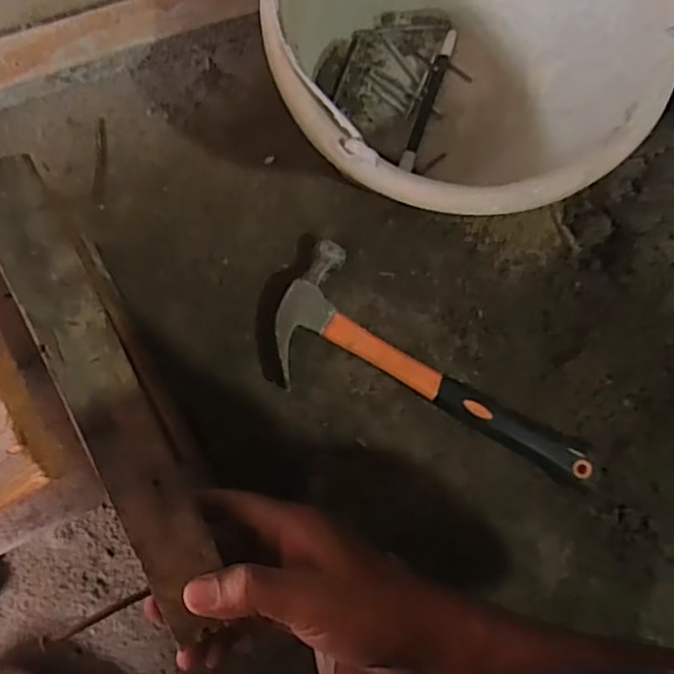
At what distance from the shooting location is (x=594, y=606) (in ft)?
1.85

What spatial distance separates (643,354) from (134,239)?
42.9 cm

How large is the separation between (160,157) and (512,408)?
14.37 inches

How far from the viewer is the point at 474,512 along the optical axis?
55.3cm

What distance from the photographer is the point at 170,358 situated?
0.51 meters

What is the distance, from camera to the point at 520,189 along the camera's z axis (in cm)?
39.8

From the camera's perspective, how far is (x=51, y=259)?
0.30 meters

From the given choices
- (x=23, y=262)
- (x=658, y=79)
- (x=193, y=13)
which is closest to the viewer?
(x=23, y=262)

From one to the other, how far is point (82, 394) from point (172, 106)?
321 mm

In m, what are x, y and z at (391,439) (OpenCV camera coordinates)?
(0.043, 0.086, 0.546)

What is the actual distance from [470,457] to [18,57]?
1.589ft

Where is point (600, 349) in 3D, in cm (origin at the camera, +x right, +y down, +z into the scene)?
(21.2, 1.1, 56.4)

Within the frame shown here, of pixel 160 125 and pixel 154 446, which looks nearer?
pixel 154 446

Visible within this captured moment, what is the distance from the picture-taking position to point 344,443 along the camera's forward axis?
54.0 cm

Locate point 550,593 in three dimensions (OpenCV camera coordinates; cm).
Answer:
(17.2, 21.2, 55.8)

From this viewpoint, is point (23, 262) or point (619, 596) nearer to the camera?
point (23, 262)

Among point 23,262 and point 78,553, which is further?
point 78,553

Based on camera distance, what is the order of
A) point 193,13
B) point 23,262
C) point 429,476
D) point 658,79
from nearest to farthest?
point 23,262
point 658,79
point 193,13
point 429,476

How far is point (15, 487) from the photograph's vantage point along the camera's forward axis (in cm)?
21.7

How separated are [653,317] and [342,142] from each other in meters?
0.33

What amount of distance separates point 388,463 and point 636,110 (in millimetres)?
307

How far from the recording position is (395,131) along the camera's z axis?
1.792 feet

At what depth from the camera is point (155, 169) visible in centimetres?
52.1
